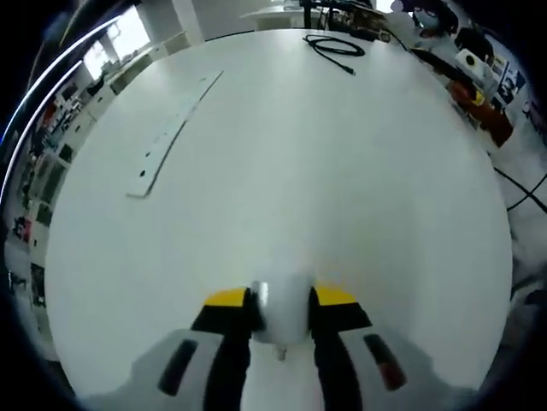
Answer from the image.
- Do you think the white table near (324, 171) or the long white power strip near (171, 137) is closer to the camera?
- The white table is the nearer one.
- If you stretched a string from the white table near (324, 171) straight to the spot at pixel (292, 141), how long would it be?
- Around 5.0 centimeters, point to point.
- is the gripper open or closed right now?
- closed around an object
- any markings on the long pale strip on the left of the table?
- small dark spots near its close end
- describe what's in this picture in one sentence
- A fisheye wrist view of a gripper holding a white rounded object over a white table, with a long pale strip and a coiled black cable on the table and a cluttered room behind.
